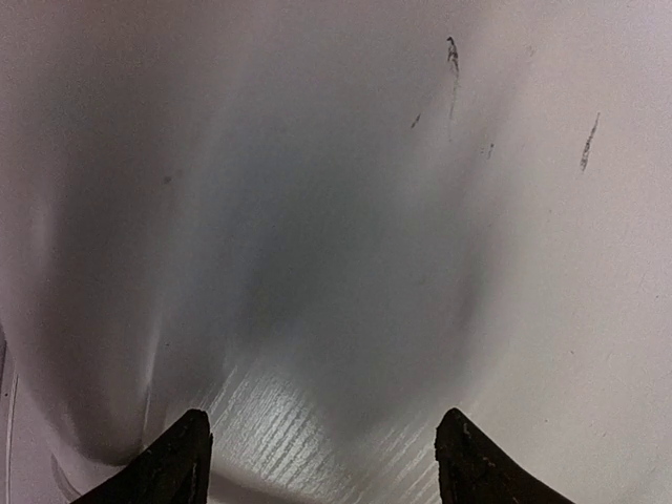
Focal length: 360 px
In camera coordinates, the surface at (299, 185) has a depth of 0.11m.
Looking through the camera, the surface at (320, 401) is about 0.11m away.
Measured point to point, the surface at (414, 140) and the surface at (95, 139) are 0.11m apart.
From the surface at (239, 149) to the surface at (489, 143) it is 0.08m.
